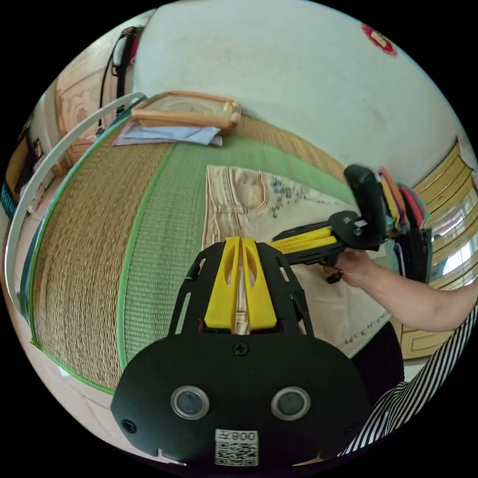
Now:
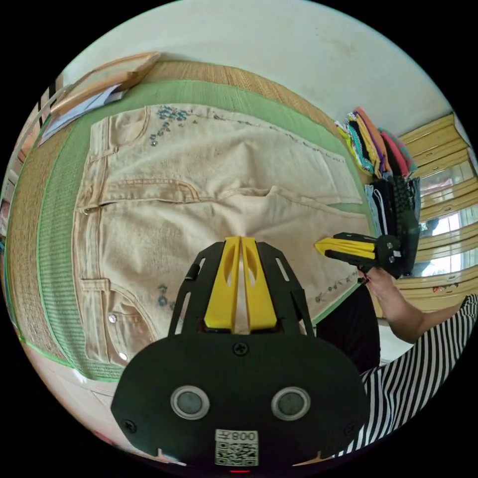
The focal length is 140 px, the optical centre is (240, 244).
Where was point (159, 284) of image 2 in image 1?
hidden
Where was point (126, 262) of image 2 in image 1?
hidden
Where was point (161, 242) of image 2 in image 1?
hidden
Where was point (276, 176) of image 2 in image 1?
hidden
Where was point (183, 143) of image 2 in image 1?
[291, 212]
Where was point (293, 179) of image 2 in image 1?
hidden
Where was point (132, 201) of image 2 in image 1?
hidden
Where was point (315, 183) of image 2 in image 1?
hidden
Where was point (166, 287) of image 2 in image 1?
hidden
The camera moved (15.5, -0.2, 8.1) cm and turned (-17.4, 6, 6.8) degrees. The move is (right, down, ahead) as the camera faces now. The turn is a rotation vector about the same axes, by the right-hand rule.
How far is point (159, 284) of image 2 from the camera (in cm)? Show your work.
In image 1: hidden, so can't triangulate
Depth ≈ 14.0 cm
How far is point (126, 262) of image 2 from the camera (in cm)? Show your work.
In image 1: hidden, so can't triangulate
Depth ≈ 13.1 cm
